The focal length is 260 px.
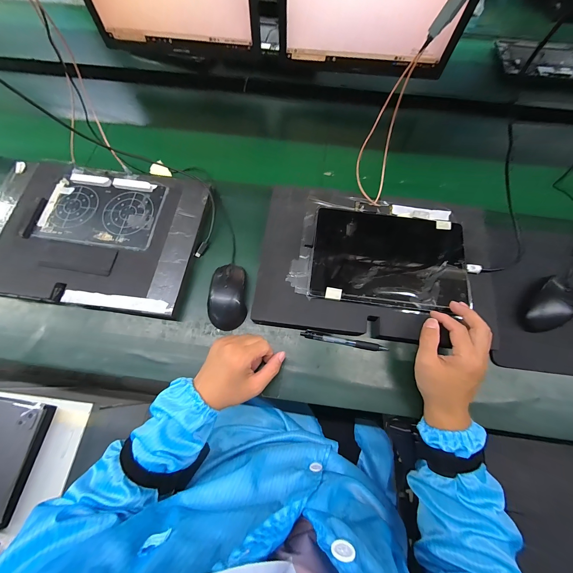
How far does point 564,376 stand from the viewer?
0.410 metres

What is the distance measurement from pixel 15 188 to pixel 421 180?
2.600 ft

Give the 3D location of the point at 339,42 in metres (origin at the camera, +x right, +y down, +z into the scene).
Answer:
(0.111, -0.511, 0.536)

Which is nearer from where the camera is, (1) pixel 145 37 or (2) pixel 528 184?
(2) pixel 528 184

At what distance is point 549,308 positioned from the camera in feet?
1.324

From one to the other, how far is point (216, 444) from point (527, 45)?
120.4 centimetres

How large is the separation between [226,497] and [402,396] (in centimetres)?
28.3

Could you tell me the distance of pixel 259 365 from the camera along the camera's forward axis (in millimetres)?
385

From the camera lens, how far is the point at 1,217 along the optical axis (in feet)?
1.501

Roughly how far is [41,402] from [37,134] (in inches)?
46.09

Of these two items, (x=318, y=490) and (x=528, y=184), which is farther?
(x=528, y=184)

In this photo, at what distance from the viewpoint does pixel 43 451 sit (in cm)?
45.6

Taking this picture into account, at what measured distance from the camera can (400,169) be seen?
1.833 ft

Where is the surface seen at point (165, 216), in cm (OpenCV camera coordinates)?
(-21.6, -12.4, 45.5)

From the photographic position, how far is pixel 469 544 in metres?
0.302

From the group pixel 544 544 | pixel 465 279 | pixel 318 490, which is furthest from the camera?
pixel 544 544

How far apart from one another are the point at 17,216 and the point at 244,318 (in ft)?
1.437

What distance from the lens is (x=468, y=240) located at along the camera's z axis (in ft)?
1.454

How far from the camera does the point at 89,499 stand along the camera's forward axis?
0.304 meters

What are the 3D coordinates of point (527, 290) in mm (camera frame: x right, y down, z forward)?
(409, 7, 434)

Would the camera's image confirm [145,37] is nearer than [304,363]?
No

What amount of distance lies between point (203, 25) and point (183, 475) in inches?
33.09

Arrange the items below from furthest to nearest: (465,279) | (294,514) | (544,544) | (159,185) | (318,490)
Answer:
(544,544)
(159,185)
(465,279)
(318,490)
(294,514)
